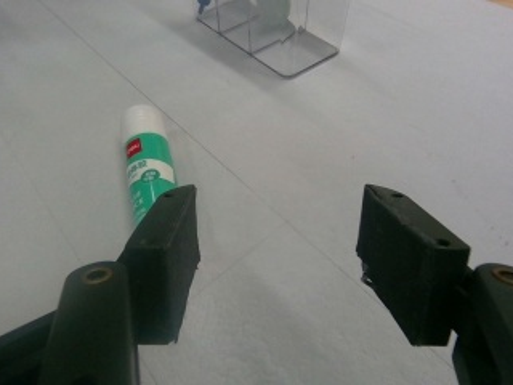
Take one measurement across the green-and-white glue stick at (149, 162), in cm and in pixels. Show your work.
Real size ≈ 2.3 cm
Opposite edges: (126, 166), (171, 159)
Apparent size = sqrt((171 - 126)^2 + (166 - 159)^2) = 46 px
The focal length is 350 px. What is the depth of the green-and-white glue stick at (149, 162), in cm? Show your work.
Distance = focal length * real size / apparent size = 350 * 2.3 / 46 = 17.5 cm
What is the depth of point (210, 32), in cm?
29.7
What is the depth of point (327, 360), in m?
0.14
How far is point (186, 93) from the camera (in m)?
0.25
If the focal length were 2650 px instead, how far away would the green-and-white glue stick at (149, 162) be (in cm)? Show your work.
Distance = focal length * real size / apparent size = 2650 * 2.3 / 46 = 132.5 cm
